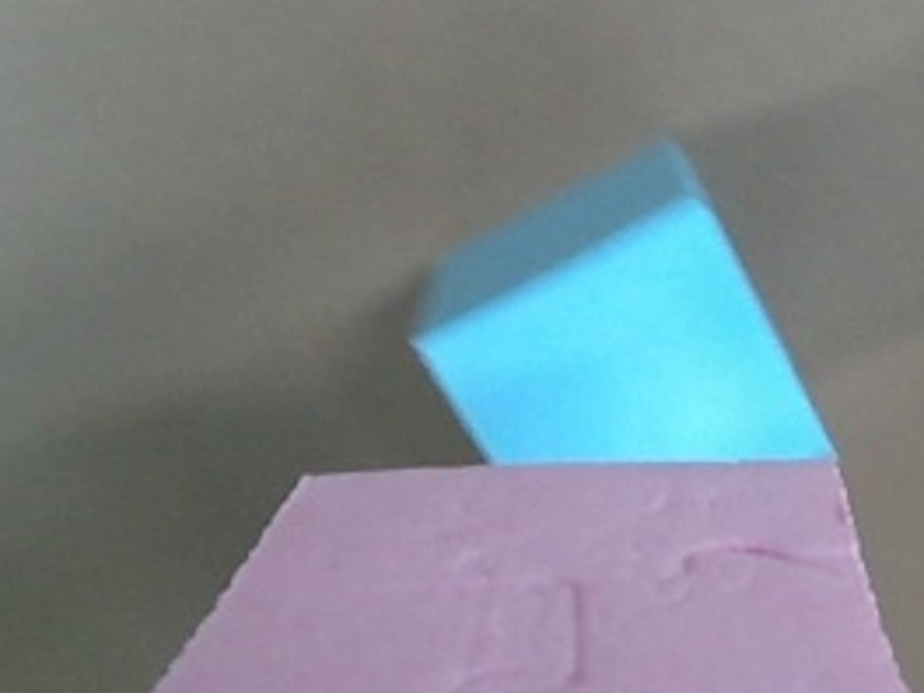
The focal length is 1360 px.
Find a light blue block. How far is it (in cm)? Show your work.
Location: (596, 330)
Edges: (474, 438), (754, 294)
Size in the image = √((754 − 474)² + (438 − 294)²) = 315 px
Physical size ≈ 5.9 cm
Depth = focal length × physical size ÷ size in the image = 1360 × 5.9 ÷ 315 = 25.5 cm
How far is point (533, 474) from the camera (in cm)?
15.0
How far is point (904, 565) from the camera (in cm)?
34.3
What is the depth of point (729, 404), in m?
0.257
